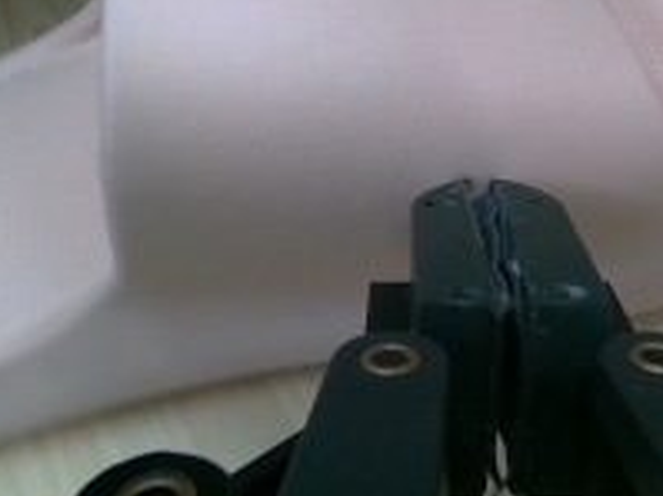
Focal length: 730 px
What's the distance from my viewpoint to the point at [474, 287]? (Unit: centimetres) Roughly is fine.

8 cm

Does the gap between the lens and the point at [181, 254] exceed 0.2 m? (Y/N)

N

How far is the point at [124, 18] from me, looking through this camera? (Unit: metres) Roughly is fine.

0.10 m

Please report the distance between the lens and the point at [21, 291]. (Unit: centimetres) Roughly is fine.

17 cm

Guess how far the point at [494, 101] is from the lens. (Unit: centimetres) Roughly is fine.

9 cm

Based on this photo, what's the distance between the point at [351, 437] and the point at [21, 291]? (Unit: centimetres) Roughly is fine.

13 cm

